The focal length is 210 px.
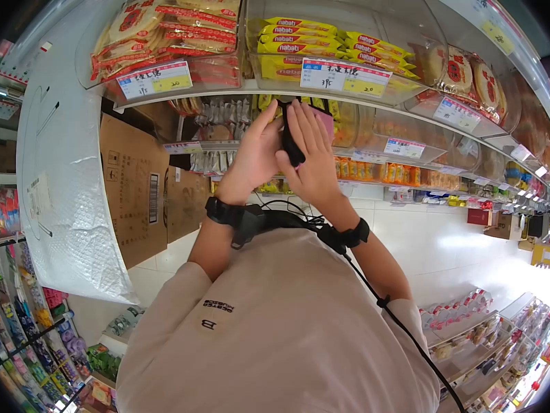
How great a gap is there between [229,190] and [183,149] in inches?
10.59

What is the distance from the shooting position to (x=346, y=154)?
1.912 feet

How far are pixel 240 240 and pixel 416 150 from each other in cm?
41.9

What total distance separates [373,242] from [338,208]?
3.62 inches

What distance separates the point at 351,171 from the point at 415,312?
0.65 meters

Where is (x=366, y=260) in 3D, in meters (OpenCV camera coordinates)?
(0.171, 0.101, 0.360)

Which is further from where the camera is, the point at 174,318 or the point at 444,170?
the point at 444,170

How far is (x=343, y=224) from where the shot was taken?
0.36m

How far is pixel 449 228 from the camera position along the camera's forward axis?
1.52m

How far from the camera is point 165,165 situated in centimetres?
54.9

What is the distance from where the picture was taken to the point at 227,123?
693 millimetres

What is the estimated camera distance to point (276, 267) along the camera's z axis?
0.37 meters

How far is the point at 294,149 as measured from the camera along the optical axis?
0.33m

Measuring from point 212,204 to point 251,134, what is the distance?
12.1cm

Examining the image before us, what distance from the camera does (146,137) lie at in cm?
42.4

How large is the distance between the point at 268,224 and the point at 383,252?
0.30 metres

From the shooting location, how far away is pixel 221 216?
32.7cm

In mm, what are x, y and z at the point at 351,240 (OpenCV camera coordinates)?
(141, 61, 367)

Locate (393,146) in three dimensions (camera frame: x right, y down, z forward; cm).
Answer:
(25.0, -12.7, 38.5)
